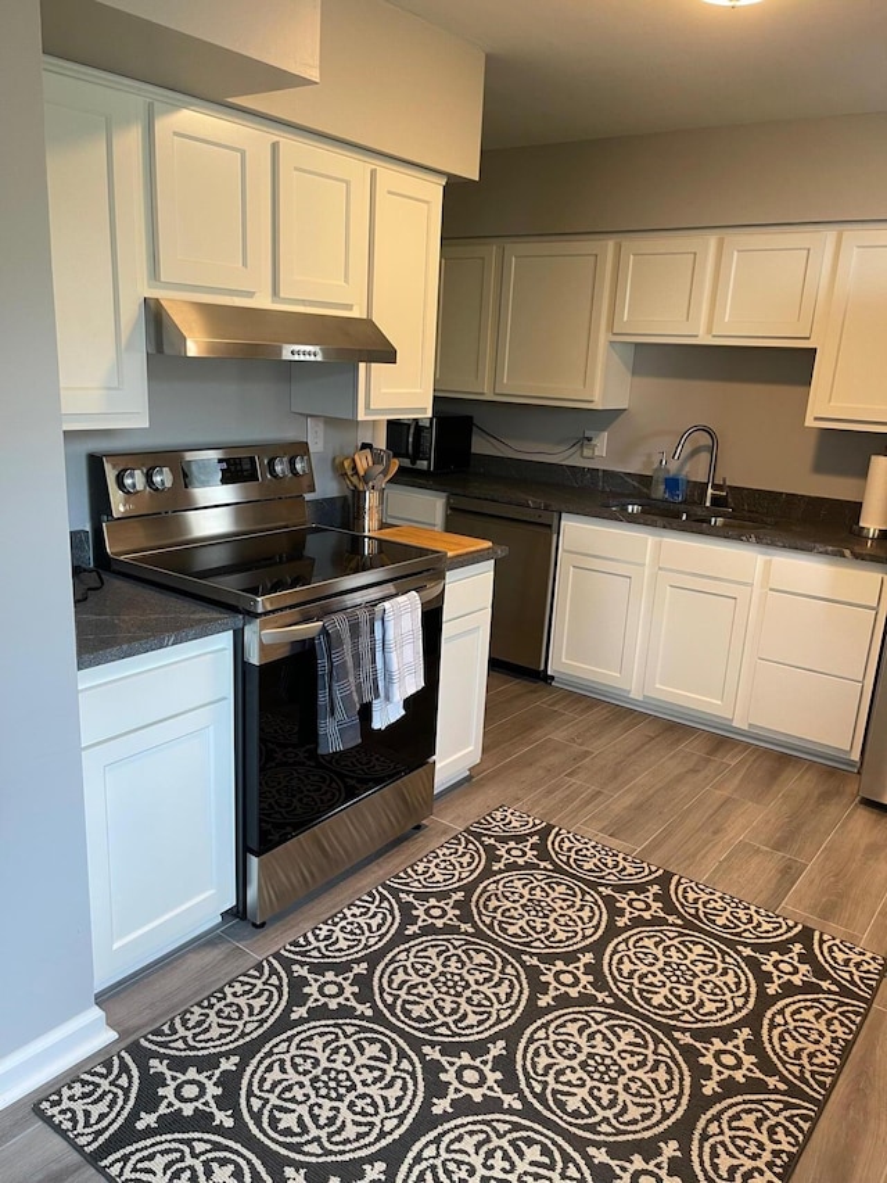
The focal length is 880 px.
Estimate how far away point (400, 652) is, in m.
2.492
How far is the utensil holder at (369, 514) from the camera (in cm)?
312.7
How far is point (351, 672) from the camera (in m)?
2.340
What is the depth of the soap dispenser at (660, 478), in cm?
434.0
